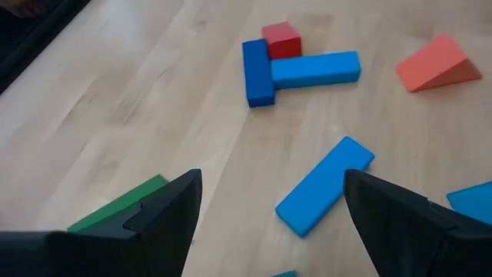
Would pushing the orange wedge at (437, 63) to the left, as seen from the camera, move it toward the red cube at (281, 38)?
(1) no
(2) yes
(2) yes
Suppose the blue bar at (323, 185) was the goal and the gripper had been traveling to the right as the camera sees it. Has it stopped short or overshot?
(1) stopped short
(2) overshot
(1) stopped short
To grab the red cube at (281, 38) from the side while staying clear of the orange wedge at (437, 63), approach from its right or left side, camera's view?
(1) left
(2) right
(1) left
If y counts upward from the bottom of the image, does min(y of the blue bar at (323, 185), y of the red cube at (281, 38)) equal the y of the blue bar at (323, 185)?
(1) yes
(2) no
(1) yes
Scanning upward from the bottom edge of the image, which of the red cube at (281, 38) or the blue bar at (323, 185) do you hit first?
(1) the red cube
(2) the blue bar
(2) the blue bar
